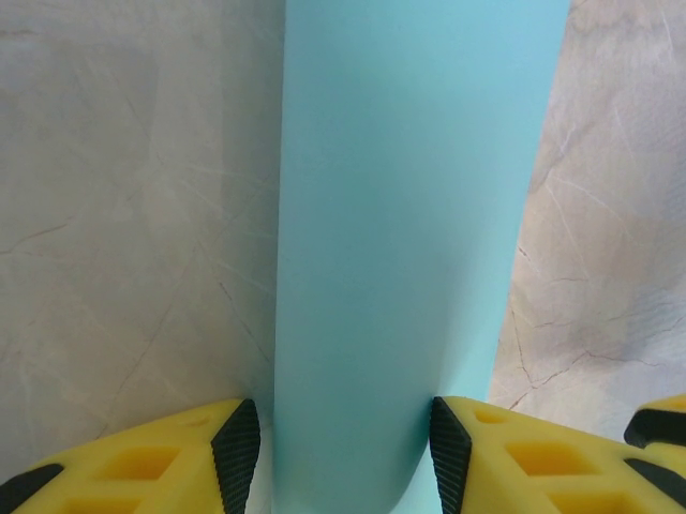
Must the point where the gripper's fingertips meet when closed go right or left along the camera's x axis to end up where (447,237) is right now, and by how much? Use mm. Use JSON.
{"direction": "right", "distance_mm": 25}

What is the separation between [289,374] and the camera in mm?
91

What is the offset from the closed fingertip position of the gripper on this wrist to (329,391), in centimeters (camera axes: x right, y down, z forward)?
(-0.2, -0.6, -0.1)

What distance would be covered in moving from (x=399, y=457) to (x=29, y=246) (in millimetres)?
89

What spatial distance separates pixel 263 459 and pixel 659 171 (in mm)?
179

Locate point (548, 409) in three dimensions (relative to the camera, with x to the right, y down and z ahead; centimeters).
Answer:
(8.6, 6.2, 17.0)

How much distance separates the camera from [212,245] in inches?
3.05

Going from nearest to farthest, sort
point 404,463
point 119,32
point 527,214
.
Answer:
point 119,32, point 404,463, point 527,214

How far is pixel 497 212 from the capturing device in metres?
0.113

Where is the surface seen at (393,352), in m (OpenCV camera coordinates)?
(0.013, 0.021, 0.095)

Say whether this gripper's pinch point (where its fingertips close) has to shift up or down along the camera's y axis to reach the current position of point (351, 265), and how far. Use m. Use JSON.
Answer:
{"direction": "up", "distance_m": 0.034}

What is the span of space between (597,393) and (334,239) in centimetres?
17.6

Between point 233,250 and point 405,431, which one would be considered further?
point 405,431

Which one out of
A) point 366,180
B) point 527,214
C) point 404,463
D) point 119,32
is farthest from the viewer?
point 527,214

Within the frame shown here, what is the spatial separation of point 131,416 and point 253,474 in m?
0.034

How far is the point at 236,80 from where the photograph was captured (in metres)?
0.072

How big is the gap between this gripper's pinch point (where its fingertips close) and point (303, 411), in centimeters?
0.8

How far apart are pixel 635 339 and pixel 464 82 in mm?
177

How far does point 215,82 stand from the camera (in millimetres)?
70

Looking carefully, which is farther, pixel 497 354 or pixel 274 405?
pixel 497 354

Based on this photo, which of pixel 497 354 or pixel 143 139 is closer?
pixel 143 139

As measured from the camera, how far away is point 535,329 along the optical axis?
0.147 meters

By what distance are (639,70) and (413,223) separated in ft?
0.359

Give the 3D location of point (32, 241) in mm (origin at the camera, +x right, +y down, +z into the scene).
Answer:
(-46, -3, 62)

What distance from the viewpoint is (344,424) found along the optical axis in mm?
95

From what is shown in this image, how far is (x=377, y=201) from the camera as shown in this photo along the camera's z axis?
84 mm

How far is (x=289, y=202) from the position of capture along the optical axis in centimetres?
8.1
